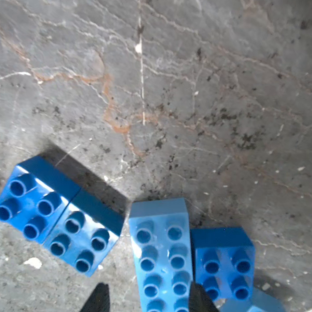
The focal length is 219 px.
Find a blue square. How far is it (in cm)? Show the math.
Location: (223, 262)
Edge pixels: (195, 264), (254, 263)
Span in the image = sqrt((254 - 195)**2 + (264 - 263)**2) = 59 px
Physical span ~ 3.0 cm
Distance from the camera = focal length * physical span / span in the image = 219 * 3.0 / 59 = 11.1 cm
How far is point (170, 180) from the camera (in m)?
0.13
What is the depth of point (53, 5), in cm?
10.7
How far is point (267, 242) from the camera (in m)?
0.14
